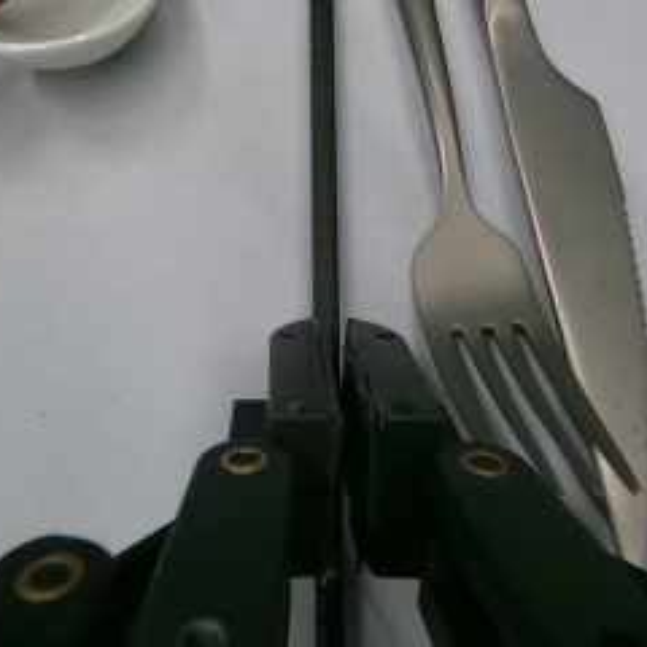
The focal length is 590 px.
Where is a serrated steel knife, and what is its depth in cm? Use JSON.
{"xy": [559, 138], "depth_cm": 12.3}
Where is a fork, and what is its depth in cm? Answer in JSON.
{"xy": [475, 300], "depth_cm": 11.3}
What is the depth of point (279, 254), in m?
0.12
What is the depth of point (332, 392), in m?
0.08
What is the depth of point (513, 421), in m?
0.11
